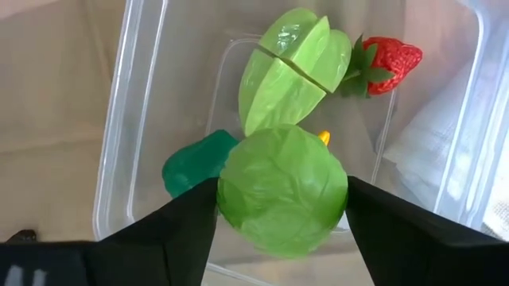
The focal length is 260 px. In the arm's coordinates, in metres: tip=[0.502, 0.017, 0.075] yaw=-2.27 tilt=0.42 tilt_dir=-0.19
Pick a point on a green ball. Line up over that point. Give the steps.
Green ball: pixel (283, 186)
Where the gripper would land: (284, 187)
Gap right in the picture ≈ 0.003 m
Gap up in the picture ≈ 0.005 m
Picture right, in the arm's axes = (cos(yaw), sin(yaw)) = (cos(-2.27), sin(-2.27)) = (-0.644, -0.765)
Picture up, in the arm's axes = (-sin(yaw), cos(yaw)) = (0.765, -0.644)
Move = gap right × picture right + gap up × picture up = 0.003 × (-0.644, -0.765) + 0.005 × (0.765, -0.644) = (0.002, -0.006) m
Goal = tip + move = (0.502, 0.017) + (0.002, -0.006) = (0.504, 0.011) m
Length of the move = √(0.002² + (-0.006)²) = 0.006 m
Lined up before the move (within 0.02 m)? 0.006 < 0.02, so yes
